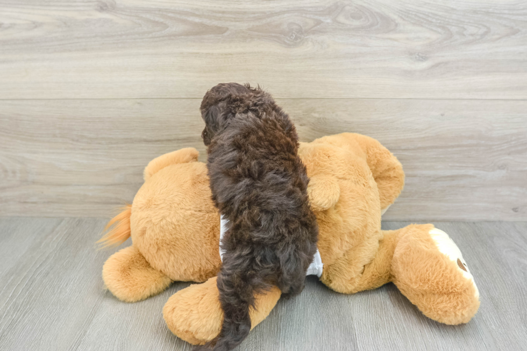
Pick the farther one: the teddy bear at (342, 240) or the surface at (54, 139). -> surface at (54, 139)
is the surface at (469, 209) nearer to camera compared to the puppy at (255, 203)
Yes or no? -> No
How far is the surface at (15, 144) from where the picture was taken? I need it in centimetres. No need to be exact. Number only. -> 86
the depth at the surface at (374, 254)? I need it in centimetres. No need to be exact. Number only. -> 68
